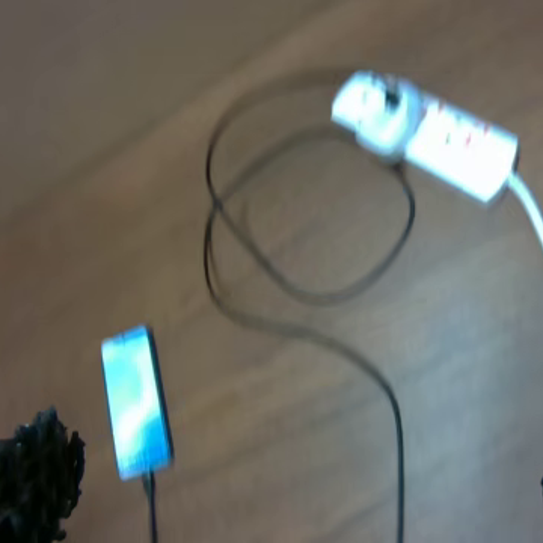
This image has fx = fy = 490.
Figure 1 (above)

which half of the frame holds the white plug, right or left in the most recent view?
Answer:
Right.
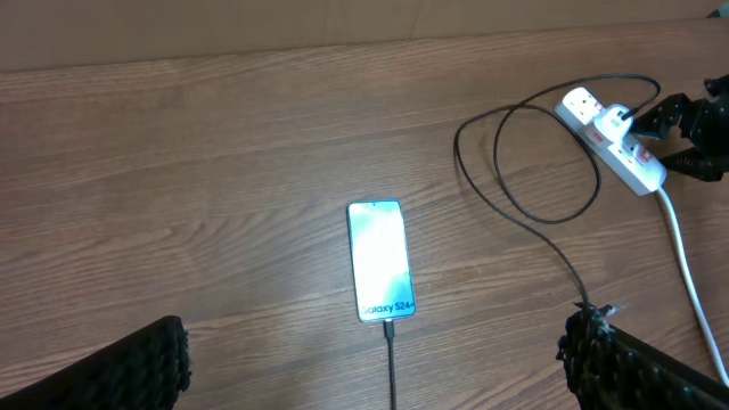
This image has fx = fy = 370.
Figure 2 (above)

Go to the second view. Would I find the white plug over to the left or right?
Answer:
Right.
